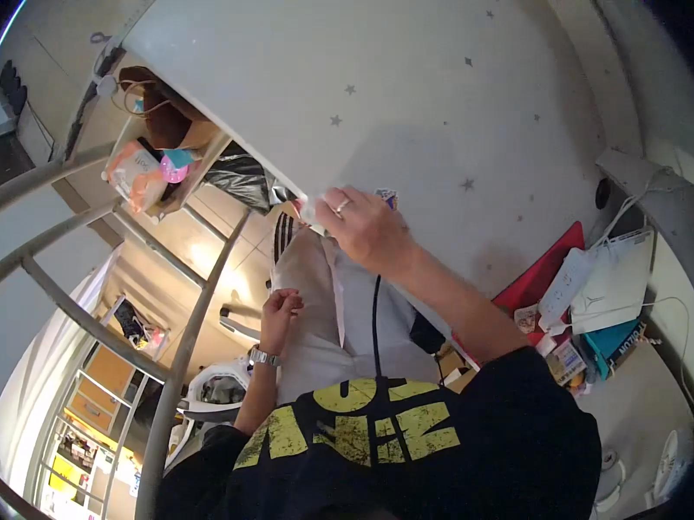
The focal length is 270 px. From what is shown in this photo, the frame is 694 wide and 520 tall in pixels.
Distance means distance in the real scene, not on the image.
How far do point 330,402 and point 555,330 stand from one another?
57.2 centimetres

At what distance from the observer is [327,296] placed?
2.382 ft

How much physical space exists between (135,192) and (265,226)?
73.8 cm

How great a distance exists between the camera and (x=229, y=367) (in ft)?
3.016

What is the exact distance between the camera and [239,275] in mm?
1231

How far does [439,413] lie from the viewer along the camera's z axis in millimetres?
229

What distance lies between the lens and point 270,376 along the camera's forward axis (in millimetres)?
438

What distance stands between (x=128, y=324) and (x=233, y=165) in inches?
53.69

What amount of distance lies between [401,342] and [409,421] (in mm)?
318

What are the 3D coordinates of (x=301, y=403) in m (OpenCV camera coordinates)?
(-0.051, 0.165, 0.271)

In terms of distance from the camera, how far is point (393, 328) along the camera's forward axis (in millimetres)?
569

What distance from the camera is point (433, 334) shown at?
544 mm

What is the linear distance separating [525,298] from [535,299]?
1.53 inches

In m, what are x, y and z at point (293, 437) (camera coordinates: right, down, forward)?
(-0.048, 0.164, 0.202)

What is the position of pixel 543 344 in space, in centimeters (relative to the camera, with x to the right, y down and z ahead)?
(52.7, 21.8, 54.1)

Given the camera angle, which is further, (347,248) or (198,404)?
(198,404)

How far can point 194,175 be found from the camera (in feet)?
1.628

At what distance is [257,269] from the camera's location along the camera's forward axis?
1227 millimetres

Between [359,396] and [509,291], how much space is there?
0.383m
